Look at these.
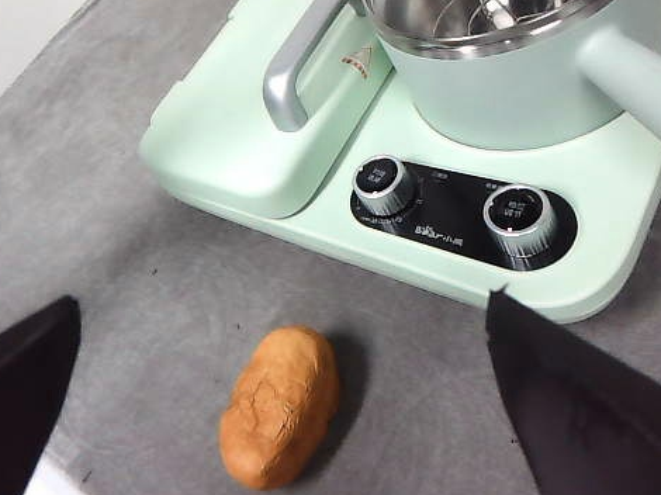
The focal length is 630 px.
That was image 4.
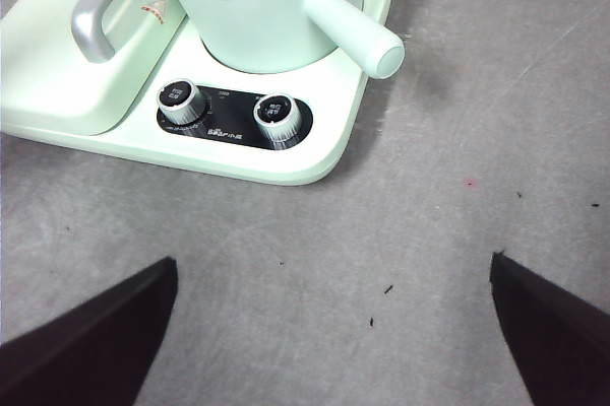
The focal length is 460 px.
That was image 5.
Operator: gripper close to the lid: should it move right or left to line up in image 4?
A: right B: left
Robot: A
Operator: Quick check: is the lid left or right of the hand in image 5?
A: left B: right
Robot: A
